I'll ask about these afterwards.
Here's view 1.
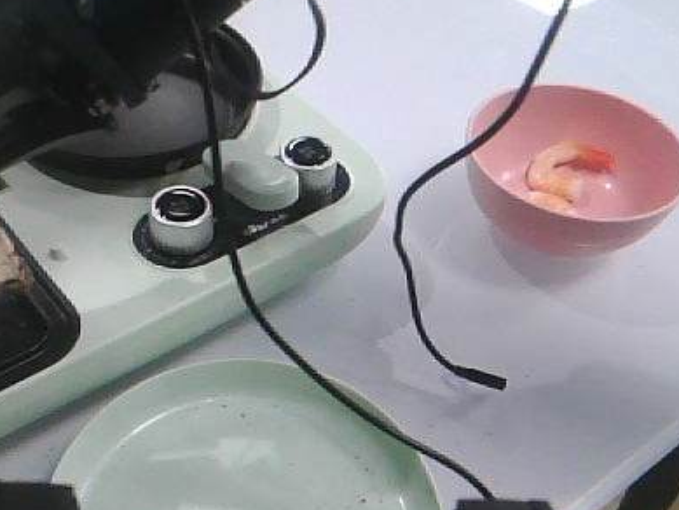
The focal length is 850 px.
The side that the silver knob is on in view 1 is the left.
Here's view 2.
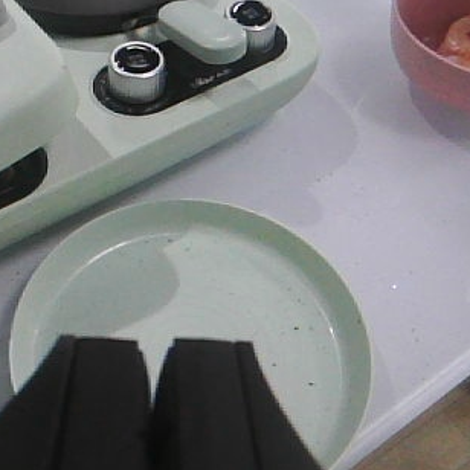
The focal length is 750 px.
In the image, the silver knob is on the left.
